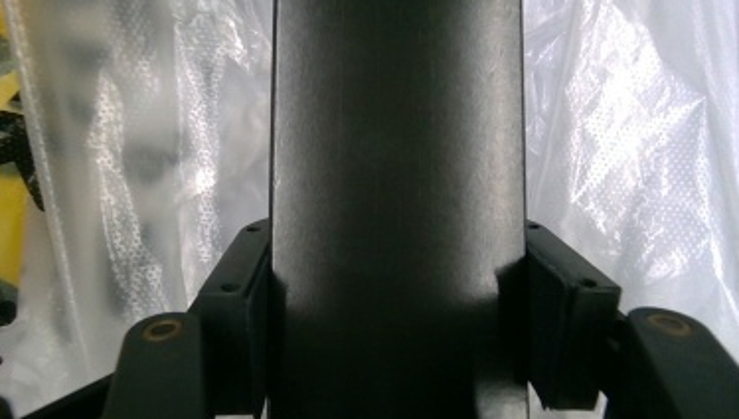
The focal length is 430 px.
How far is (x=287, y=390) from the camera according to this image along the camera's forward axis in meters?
0.08

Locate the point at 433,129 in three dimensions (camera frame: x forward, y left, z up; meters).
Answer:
(0.084, -0.012, 0.015)

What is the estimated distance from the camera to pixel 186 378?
0.06 metres

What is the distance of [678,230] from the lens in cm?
11.9

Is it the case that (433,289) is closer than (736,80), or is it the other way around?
(433,289)

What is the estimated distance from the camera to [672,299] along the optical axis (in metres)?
0.12

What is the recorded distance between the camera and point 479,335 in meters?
0.08

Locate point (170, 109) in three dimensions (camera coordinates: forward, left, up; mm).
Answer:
(117, 55, 28)

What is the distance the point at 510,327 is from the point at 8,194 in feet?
0.39

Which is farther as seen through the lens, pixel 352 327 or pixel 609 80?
pixel 609 80

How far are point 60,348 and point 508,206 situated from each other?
116mm

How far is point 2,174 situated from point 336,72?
0.09m

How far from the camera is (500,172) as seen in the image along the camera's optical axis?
0.275 feet

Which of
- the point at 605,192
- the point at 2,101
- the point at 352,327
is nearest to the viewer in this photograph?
the point at 352,327

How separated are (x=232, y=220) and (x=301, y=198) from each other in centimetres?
5.0

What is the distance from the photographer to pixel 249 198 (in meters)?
0.13

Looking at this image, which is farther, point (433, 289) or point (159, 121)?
point (159, 121)

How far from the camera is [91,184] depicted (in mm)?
107

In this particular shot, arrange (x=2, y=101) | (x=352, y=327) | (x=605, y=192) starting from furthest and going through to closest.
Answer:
(x=605, y=192) → (x=2, y=101) → (x=352, y=327)

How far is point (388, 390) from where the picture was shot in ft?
0.25

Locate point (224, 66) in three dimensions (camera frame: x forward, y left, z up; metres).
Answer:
(0.125, 0.043, 0.042)

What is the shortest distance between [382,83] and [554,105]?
0.06 m

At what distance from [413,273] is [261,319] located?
2.9 cm
